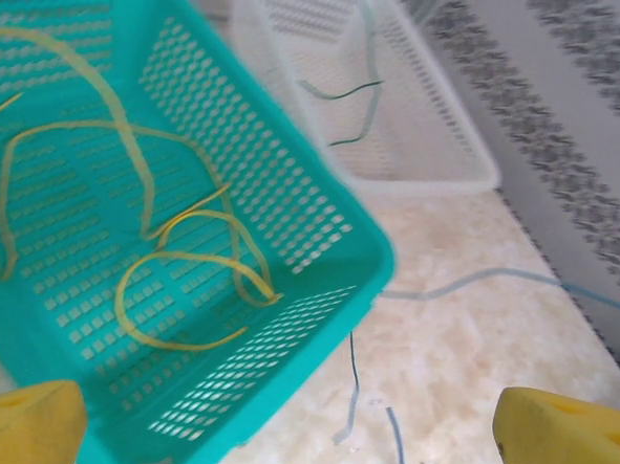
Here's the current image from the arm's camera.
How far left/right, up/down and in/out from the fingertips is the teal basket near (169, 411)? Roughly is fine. left by 8 cm, down by 15 cm and forward by 14 cm
